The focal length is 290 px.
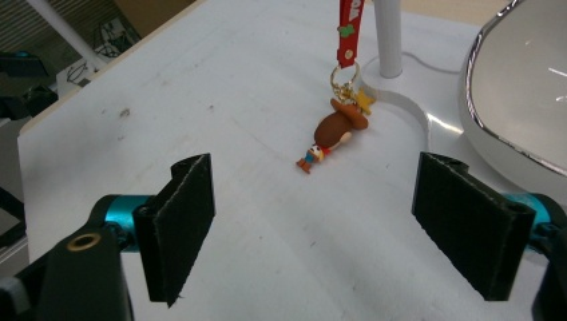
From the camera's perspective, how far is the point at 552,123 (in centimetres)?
20.0

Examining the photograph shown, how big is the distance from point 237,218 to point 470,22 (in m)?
0.324

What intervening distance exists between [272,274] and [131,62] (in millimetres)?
485

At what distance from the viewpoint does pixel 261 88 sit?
0.348 metres

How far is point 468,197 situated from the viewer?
0.077 metres

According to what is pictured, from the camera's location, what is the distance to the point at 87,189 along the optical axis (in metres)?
0.347

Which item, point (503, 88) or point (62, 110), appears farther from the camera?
point (62, 110)

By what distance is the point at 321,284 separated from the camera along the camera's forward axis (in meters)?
0.199

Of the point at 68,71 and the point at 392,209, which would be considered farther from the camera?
the point at 68,71

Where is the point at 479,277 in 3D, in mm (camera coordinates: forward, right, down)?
(74, 50, 30)

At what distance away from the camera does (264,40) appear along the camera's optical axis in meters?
0.412

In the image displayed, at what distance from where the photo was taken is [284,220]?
23.8 centimetres

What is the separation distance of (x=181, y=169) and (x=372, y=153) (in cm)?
19.4

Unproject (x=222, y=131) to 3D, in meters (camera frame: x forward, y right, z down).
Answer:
(0.326, -0.068, -0.032)

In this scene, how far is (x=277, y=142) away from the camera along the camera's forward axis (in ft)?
0.951

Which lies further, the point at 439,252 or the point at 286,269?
the point at 286,269

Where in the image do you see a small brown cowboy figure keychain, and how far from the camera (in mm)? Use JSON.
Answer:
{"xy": [337, 127], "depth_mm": 249}

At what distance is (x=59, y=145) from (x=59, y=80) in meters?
2.079
